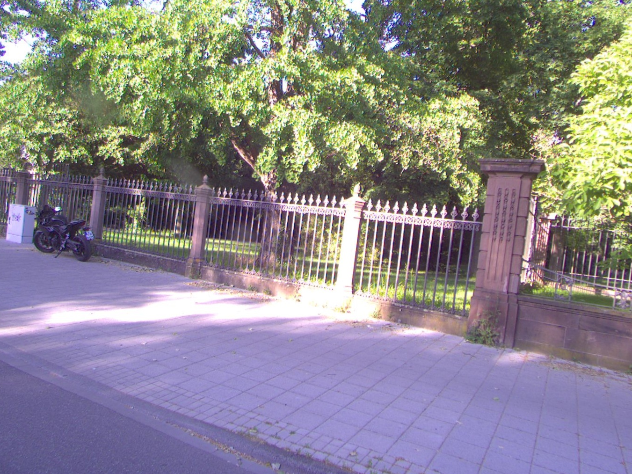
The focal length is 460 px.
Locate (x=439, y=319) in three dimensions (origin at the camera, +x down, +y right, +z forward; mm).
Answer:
(1300, 1989, 7580)

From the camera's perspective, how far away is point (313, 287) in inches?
345

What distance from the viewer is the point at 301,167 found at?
9.66 metres

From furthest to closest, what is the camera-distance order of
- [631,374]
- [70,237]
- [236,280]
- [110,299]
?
1. [70,237]
2. [236,280]
3. [110,299]
4. [631,374]

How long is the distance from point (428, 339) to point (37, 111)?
15788 mm

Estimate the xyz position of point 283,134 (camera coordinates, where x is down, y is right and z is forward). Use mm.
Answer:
(-2104, -718, 9878)

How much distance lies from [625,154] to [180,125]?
10902 mm

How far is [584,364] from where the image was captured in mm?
6585

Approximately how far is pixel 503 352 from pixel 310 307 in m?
3.31

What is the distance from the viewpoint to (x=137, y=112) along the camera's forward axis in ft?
32.1

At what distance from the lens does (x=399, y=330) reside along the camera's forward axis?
7359 mm

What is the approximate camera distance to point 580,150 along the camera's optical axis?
6.27m

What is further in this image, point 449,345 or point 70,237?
point 70,237

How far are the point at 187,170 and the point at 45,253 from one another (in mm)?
17678

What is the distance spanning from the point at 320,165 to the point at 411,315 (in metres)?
3.15

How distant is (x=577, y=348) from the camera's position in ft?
21.8

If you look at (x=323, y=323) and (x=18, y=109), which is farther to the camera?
(x=18, y=109)

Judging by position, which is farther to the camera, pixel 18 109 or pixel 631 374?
pixel 18 109

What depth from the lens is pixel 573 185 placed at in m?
5.63

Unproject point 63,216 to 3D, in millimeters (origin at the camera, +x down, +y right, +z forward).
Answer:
(-461, -6075, 10832)

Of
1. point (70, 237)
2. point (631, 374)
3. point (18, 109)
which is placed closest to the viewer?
point (631, 374)

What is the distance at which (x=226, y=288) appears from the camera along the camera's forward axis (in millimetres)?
9280

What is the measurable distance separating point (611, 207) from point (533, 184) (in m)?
1.76
